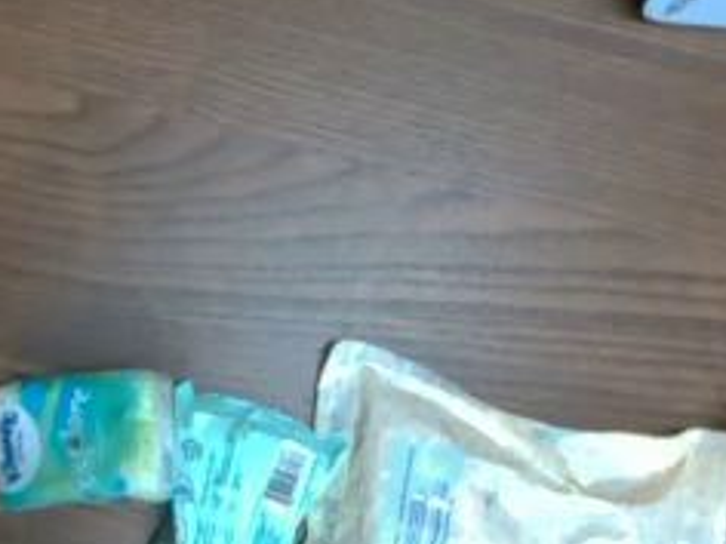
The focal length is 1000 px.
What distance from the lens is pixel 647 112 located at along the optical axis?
504mm

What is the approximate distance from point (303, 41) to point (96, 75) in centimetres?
9.7

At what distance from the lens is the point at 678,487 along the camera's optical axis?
1.549ft

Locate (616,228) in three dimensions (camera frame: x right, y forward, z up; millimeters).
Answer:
(118, 496, 20)

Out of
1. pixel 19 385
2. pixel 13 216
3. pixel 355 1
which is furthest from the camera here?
pixel 355 1

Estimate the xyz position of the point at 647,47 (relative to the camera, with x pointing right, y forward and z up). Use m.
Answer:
(0.135, 0.507, 0.108)

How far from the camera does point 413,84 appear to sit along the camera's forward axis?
477mm

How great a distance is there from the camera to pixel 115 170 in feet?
1.447

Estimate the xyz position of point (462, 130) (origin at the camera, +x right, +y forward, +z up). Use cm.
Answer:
(4.5, 48.1, 6.6)

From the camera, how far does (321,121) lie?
0.465 metres

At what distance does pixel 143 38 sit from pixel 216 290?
0.120 m

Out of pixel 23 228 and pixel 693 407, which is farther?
pixel 693 407

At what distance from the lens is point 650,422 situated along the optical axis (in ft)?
1.617

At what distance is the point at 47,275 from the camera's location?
0.431m

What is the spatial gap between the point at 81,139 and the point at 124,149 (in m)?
0.020

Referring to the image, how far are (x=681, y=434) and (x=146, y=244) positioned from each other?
0.260m

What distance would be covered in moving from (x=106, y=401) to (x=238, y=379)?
66 millimetres

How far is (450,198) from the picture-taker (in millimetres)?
478

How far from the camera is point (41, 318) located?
42.9 cm

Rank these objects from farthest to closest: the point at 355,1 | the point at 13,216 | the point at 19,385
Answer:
the point at 355,1, the point at 13,216, the point at 19,385

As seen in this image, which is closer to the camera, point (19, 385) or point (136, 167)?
point (19, 385)

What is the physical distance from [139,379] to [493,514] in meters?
0.163

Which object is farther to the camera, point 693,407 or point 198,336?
point 693,407
